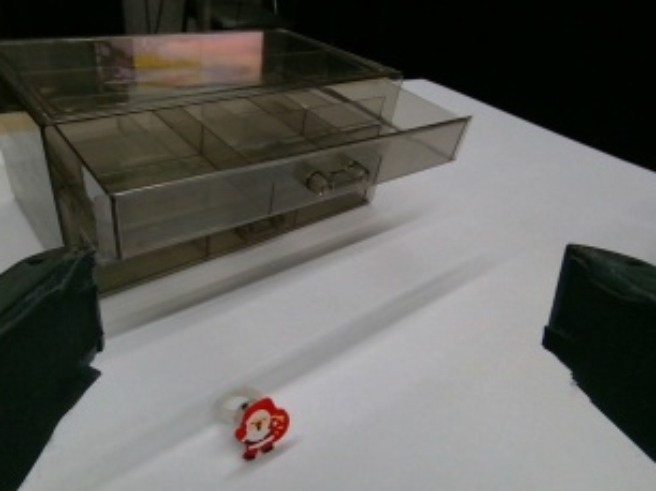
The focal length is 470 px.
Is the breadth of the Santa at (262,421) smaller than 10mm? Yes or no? no
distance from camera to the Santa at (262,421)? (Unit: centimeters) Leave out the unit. 19.1
